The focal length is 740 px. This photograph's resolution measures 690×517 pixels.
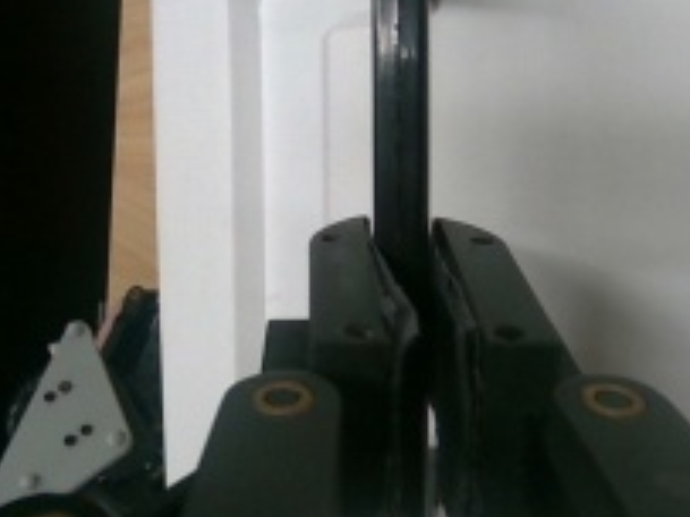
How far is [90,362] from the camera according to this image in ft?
0.960

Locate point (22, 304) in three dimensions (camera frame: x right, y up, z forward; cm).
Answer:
(-48.5, -6.9, 110.7)

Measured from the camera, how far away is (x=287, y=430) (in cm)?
6.9

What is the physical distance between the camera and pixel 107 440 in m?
0.281

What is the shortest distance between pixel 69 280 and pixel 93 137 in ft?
0.742

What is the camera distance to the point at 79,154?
3.725 feet

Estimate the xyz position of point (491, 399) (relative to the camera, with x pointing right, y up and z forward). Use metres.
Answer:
(0.015, -0.014, 0.077)

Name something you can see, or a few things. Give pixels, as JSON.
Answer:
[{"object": "black handle", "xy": [402, 86]}]

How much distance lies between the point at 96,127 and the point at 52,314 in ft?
0.980

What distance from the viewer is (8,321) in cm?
109.8

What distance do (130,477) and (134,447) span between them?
0.048 feet

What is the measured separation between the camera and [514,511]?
8.0 centimetres

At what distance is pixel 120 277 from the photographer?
456 millimetres

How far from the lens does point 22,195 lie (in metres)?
1.086
